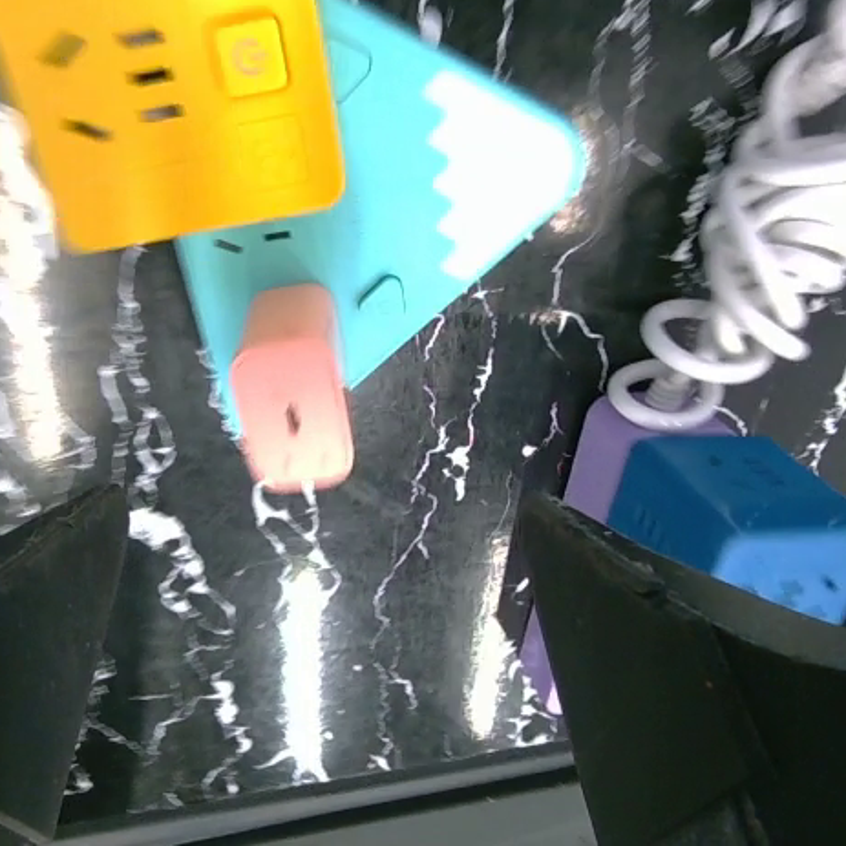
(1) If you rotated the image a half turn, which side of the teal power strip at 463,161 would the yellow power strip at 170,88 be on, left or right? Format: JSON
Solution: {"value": "right"}
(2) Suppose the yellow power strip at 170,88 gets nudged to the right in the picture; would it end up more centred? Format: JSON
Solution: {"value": "yes"}
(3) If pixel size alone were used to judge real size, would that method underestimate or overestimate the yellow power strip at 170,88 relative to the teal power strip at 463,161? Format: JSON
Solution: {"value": "overestimate"}
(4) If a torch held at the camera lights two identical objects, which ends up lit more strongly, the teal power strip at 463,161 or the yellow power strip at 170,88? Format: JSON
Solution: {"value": "the yellow power strip"}
